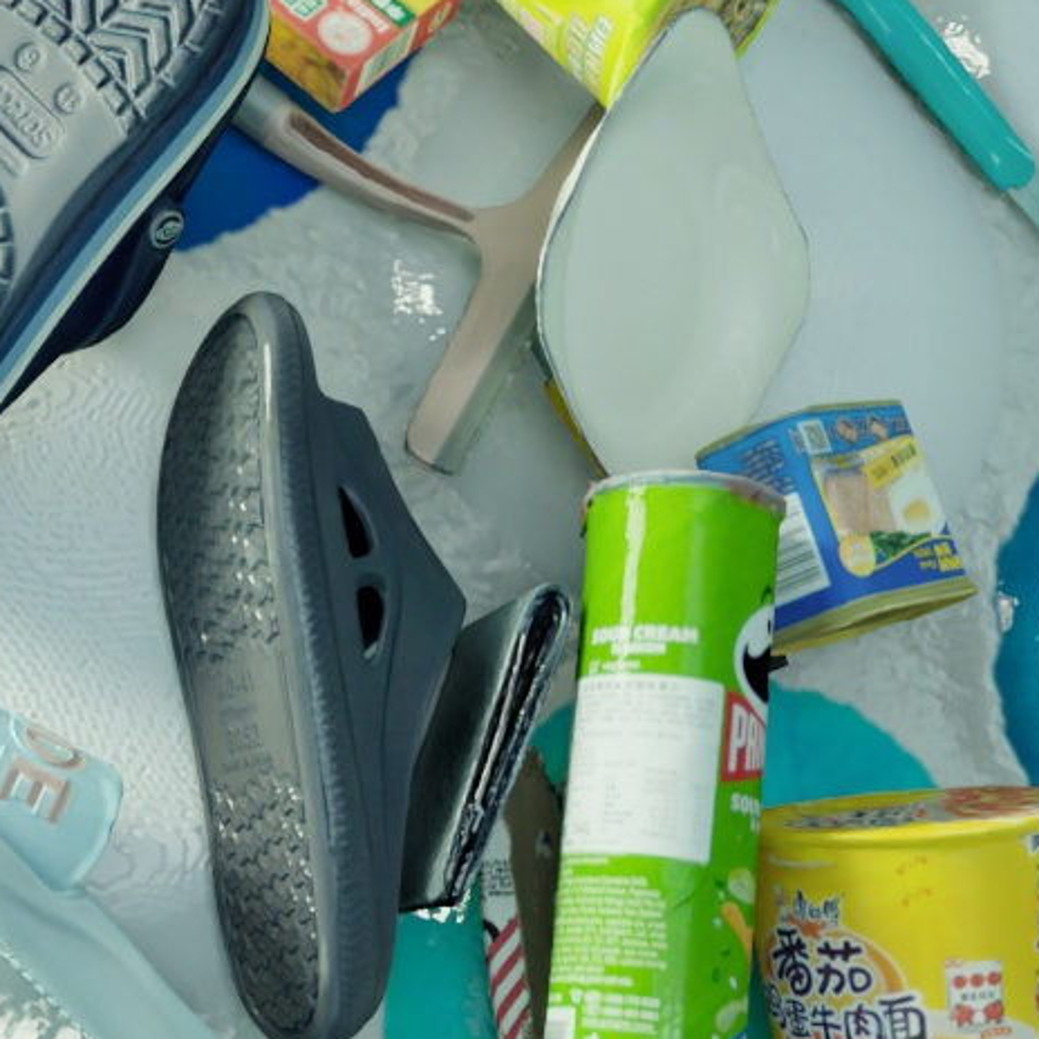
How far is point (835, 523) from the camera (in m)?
0.764
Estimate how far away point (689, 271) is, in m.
0.764
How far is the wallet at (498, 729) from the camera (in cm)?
74.2
